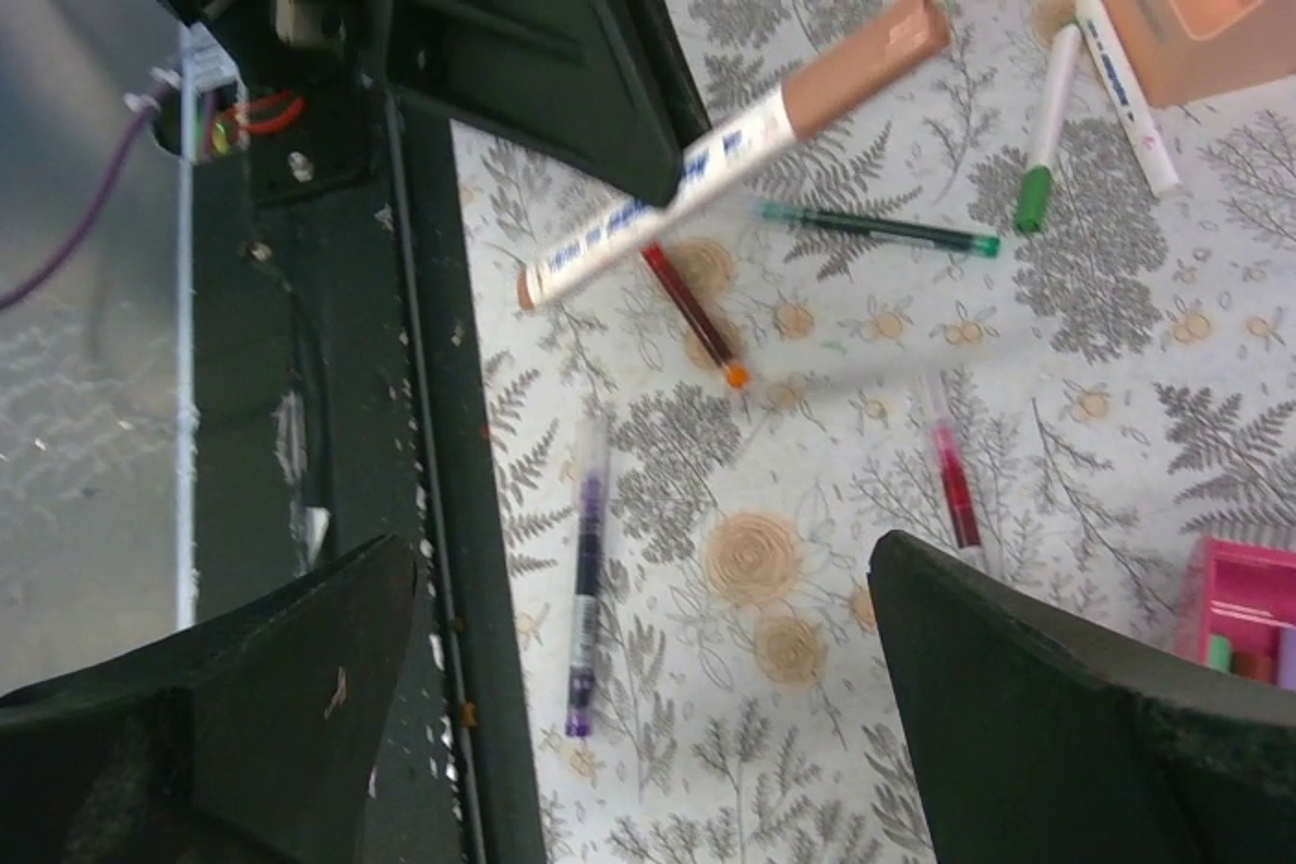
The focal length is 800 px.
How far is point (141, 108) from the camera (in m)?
0.496
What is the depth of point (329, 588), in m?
0.111
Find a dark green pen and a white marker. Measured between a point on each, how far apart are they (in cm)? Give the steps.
Dark green pen: at (826, 220), depth ≈ 39.1 cm
White marker: at (1114, 69), depth ≈ 38.9 cm
Difference in the image plane ≈ 16.1 cm
Depth difference = 39.1 - 38.9 = 0.2 cm
Total distance = √(difference in the image plane² + depth difference²) = √(16.1² + 0.2²) = 16.1 cm
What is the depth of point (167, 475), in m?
0.406
